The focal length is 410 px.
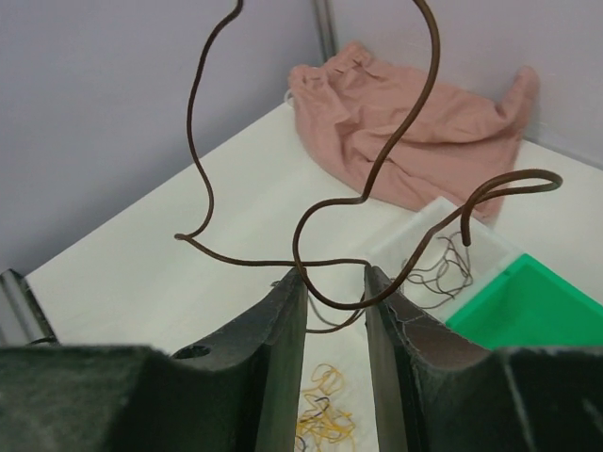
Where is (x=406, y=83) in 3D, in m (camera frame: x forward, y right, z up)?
(0.741, 0.196, 0.265)

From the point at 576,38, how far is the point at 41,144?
2.517 feet

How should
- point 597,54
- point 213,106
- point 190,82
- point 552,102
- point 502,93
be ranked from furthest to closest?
point 213,106 → point 190,82 → point 502,93 → point 552,102 → point 597,54

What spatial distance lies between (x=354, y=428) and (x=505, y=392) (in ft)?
1.438

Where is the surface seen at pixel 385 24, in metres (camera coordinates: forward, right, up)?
(0.741, 0.157, 0.373)

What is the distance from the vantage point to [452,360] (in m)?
0.065

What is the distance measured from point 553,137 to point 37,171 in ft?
2.629

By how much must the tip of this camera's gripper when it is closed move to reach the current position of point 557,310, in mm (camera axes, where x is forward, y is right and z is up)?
(256, 258, -72)

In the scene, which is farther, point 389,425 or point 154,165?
point 154,165

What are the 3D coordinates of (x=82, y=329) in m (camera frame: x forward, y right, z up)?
(0.582, -0.297, -0.141)

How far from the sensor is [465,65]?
0.664 metres

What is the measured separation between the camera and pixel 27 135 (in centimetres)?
61.7

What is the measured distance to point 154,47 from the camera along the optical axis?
2.191 feet

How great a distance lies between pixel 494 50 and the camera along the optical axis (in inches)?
23.97

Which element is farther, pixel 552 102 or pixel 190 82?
pixel 190 82

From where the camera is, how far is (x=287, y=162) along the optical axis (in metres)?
0.714

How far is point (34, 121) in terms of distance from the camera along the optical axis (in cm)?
61.4

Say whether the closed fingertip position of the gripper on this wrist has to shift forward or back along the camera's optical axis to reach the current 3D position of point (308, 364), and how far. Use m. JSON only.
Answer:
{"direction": "forward", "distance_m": 0.326}

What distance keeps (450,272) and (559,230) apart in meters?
0.166

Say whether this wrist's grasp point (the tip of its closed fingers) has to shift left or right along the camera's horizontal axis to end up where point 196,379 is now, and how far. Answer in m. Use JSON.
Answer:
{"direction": "left", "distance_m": 0.023}

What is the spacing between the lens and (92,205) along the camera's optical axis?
0.729m

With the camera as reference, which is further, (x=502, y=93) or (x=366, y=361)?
(x=502, y=93)

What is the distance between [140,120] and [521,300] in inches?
25.28

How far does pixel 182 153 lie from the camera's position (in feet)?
2.598

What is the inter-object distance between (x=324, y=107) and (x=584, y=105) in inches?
15.77

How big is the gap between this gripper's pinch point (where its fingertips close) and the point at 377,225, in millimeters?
446

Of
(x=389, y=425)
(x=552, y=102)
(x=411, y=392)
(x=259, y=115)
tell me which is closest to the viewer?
(x=411, y=392)
